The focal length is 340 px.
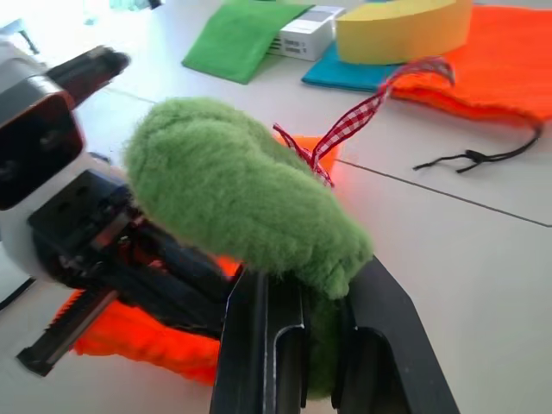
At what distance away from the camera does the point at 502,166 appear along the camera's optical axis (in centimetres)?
25.0

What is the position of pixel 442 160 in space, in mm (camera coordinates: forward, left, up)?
(268, -132, 36)

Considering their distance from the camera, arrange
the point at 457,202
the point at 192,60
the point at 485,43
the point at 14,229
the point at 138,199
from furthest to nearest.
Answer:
the point at 192,60 > the point at 485,43 > the point at 457,202 > the point at 14,229 > the point at 138,199

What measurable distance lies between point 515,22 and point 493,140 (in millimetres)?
187

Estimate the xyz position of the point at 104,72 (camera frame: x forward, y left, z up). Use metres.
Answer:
(0.142, 0.071, 0.056)

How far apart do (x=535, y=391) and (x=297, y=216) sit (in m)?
0.18

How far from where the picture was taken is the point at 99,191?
0.452ft

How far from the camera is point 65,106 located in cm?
11.7

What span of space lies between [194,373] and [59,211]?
0.10m

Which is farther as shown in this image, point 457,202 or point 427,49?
point 427,49

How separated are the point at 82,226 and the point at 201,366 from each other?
0.09 m

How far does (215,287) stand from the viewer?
0.13 m

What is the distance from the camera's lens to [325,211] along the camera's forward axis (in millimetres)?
61

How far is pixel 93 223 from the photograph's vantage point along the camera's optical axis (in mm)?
134

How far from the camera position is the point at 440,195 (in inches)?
9.79

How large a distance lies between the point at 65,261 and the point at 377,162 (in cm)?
23.2

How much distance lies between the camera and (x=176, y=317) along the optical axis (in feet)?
0.41

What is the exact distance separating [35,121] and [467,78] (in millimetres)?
335

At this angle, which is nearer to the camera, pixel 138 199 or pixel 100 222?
pixel 138 199

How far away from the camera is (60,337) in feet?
0.46

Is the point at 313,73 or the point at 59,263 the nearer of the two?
the point at 59,263

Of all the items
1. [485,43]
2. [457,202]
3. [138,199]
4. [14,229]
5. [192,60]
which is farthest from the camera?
[192,60]

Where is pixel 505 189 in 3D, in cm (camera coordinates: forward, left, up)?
(23.8, -16.2, 1.2)
